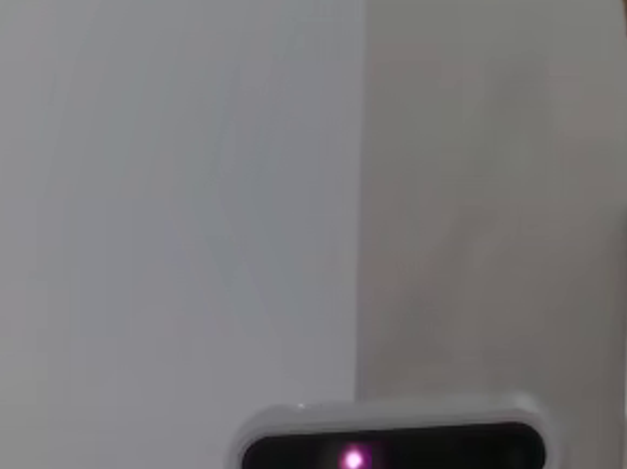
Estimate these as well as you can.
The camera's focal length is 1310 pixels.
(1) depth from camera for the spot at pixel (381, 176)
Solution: ~1.723 metres
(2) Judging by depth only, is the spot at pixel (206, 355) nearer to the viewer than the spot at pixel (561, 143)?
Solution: yes
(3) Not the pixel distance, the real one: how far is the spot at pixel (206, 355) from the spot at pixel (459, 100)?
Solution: ~0.990 metres
